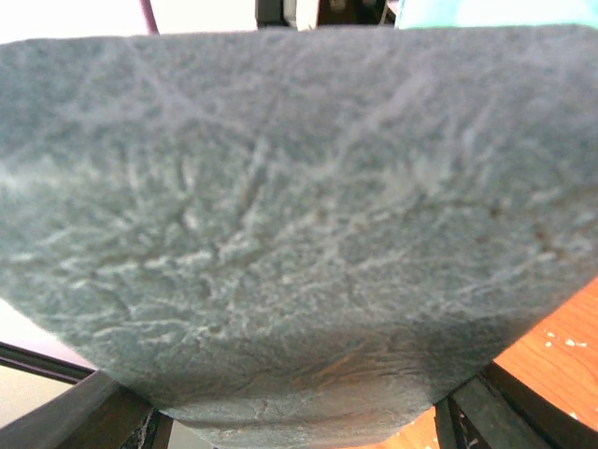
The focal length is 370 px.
For the spot at (520,367) versus the spot at (535,202), closer to the camera is the spot at (535,202).
In this photo, of the spot at (517,426) and the spot at (33,18), the more distant one is the spot at (33,18).
Relative to the camera, the spot at (259,96) sits at a depth of 3 centimeters.
In this image, the depth of the spot at (579,280) is roughly 5 centimeters.
A string stretched from the spot at (517,426) to the spot at (520,367) would measure 34 centimeters.
